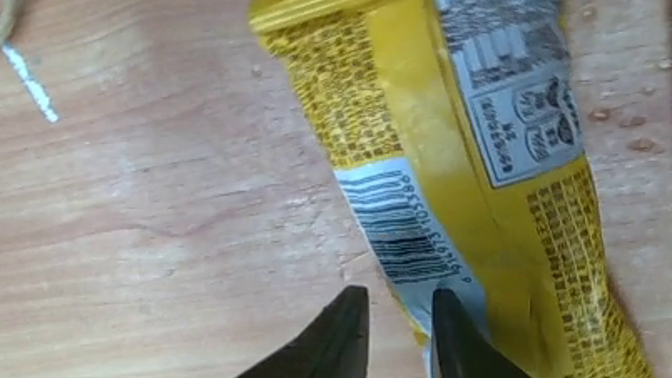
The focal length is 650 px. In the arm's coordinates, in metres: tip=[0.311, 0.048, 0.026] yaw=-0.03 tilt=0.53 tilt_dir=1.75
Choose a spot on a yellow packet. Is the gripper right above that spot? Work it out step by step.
Yellow packet: pixel (418, 40)
Spot straight below the gripper: (398, 305)
Gap right in the picture: about 0.006 m
Gap up in the picture: about 0.059 m
Picture right, in the arm's axes = (cos(yaw), sin(yaw)) = (cos(-0.03), sin(-0.03)) = (1.000, -0.030)
Picture up, in the arm's axes = (-sin(yaw), cos(yaw)) = (0.030, 1.000)
Move = gap right * picture right + gap up * picture up = 0.006 * (1.000, -0.030) + 0.059 * (0.030, 1.000) = (0.008, 0.059) m
Target = tip + move = (0.311, 0.048) + (0.008, 0.059) = (0.319, 0.107) m
Length of the move = sqrt(0.008^2 + 0.059^2) = 0.060 m
Lined up (within 0.02 m)? 0.060 >= 0.02, so no
